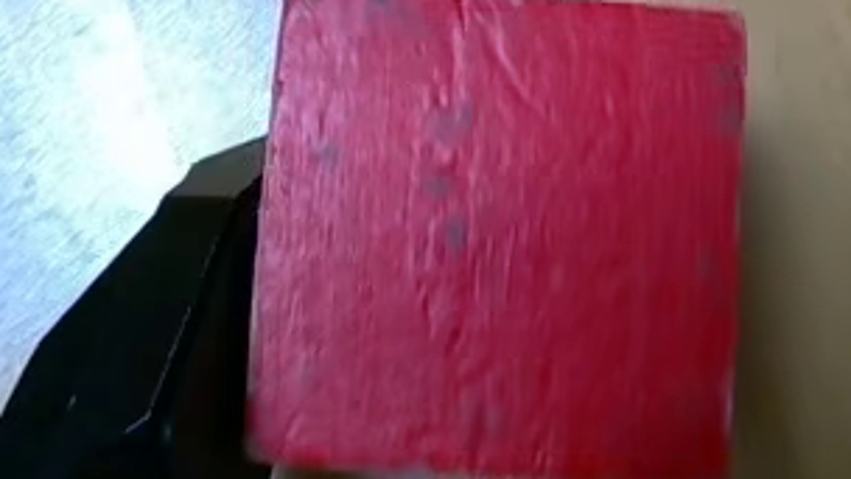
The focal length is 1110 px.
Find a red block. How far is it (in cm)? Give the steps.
Location: (496, 289)
Edges: (261, 221), (736, 250)
Size in pixels = √((736 − 261)² + (250 − 221)²) = 476 px
Real size ≈ 3.9 cm
Distance from the camera = focal length × real size ÷ size in pixels = 1110 × 3.9 ÷ 476 = 9.1 cm
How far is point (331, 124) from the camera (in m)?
0.092
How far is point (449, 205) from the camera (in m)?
0.092
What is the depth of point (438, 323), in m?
0.091
